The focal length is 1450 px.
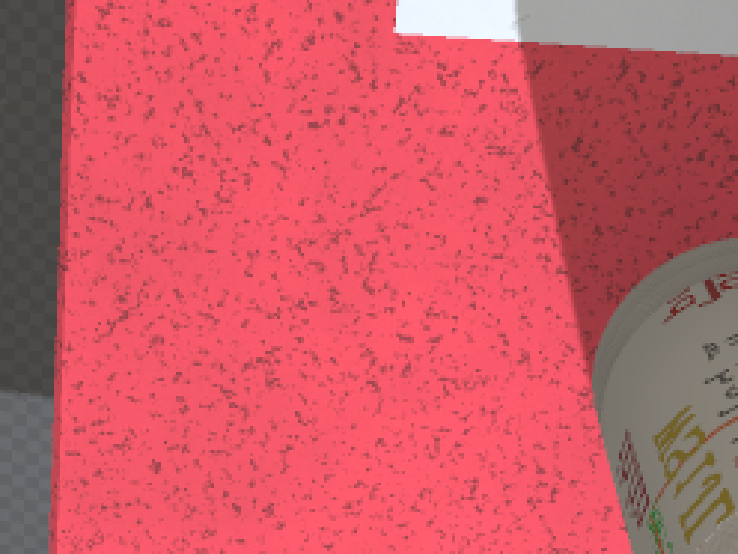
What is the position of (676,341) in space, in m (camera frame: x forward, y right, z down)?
(0.233, 0.049, 0.010)

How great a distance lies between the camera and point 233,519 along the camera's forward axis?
28.2 centimetres

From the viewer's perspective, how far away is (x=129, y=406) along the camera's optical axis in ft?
0.898

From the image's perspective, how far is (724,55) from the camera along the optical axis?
0.246 meters

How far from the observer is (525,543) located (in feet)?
0.923

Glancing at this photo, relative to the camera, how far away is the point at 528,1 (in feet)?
0.800

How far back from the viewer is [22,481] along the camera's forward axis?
3.500ft

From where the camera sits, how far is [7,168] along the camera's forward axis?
38.59 inches

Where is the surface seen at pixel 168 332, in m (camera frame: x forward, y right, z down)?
(0.268, -0.037, 0.010)

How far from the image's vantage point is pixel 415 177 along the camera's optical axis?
0.839ft

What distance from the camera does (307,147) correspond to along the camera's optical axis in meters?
0.254
